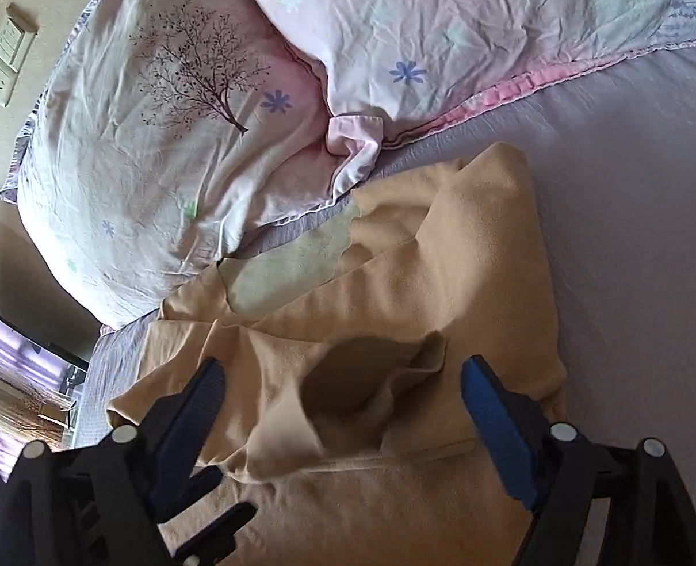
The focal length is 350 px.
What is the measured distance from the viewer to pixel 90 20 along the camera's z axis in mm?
196

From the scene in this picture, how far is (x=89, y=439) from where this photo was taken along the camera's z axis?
0.426 meters

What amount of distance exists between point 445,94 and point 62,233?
473 millimetres

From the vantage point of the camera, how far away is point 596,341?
0.138m

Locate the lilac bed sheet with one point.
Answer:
(679, 218)

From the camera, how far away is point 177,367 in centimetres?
29.0

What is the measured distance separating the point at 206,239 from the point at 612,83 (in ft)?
1.359

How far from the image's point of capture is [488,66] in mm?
218

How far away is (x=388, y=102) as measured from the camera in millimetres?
256

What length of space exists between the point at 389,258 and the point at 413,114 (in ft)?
0.427

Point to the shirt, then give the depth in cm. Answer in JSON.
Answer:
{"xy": [403, 298], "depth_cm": 21.2}

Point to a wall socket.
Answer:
(0,80)

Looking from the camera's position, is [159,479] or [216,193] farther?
[216,193]

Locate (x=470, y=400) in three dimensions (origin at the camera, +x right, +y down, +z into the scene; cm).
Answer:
(4.0, 3.9, 10.7)

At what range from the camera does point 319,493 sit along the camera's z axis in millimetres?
176

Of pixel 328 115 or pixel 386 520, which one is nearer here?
pixel 386 520

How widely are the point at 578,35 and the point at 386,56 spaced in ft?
0.512

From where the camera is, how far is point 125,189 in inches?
11.88

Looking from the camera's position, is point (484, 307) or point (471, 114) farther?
point (471, 114)

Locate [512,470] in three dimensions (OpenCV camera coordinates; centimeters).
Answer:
(4.2, 4.8, 7.4)

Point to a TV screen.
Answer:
[0,339]
